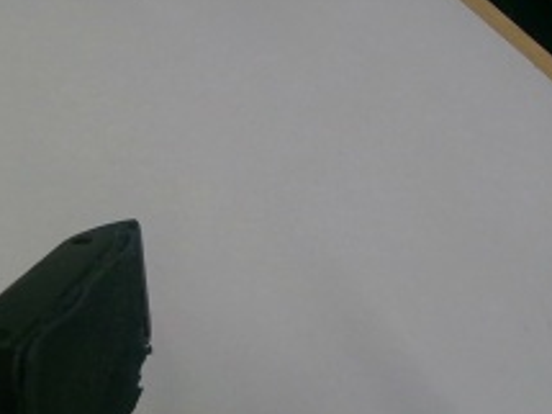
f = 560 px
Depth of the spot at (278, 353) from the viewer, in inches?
Along the camera's viewing axis, the spot at (278, 353) is 7.3 inches out.

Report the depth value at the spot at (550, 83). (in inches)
The spot at (550, 83) sits 15.8 inches from the camera.

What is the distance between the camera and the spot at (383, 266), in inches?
The camera is separated from the spot at (383, 266) by 8.9 inches.

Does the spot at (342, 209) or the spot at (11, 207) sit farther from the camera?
In this photo, of the spot at (342, 209) and the spot at (11, 207), the more distant one is the spot at (342, 209).

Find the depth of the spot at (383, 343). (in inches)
As far as I can tell, the spot at (383, 343) is 7.9 inches from the camera.

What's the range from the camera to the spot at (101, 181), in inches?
The spot at (101, 181) has a depth from the camera of 8.3 inches.

